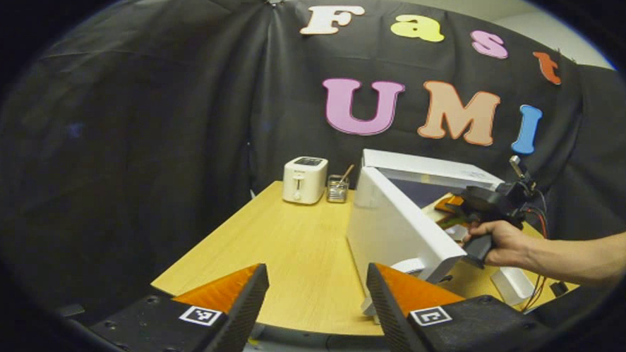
**Is the wooden table seen at (277, 250) more in the foreground than the white toaster seen at (304, 179)? True or false?**
true

**Please tell me the depth of the spot at pixel (326, 73) as seen from the camera. Use centimeters.**
Looks like 81.6 cm.

**Could you estimate how far the spot at pixel (261, 164) is from the camera, in centimeters?**
98.6 cm.

**How far from the camera would you say the spot at pixel (243, 199) is, in centimeters?**
Approximately 101.1 cm.

**The spot at pixel (405, 106) and the spot at pixel (447, 263): which one is nearer to the camera?**
Pretty sure it's the spot at pixel (447, 263).

**which one is more distant the spot at pixel (333, 220) or the spot at pixel (406, 326)**
The spot at pixel (333, 220), by depth.

